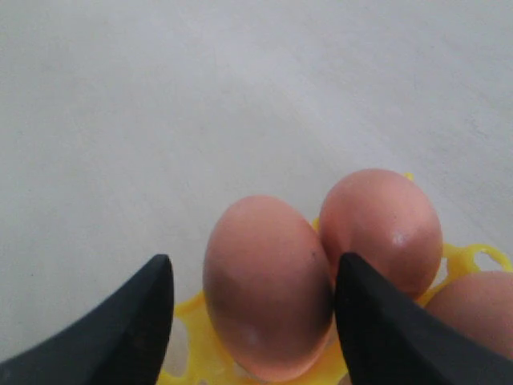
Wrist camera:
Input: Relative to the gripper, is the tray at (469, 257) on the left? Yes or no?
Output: no
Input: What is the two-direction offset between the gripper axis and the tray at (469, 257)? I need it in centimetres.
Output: 10.1 centimetres to the right, 2.9 centimetres down
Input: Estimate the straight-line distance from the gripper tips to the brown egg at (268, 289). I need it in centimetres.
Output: 2.0 centimetres
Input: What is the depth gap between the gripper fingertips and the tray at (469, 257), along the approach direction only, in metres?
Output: 0.059 metres
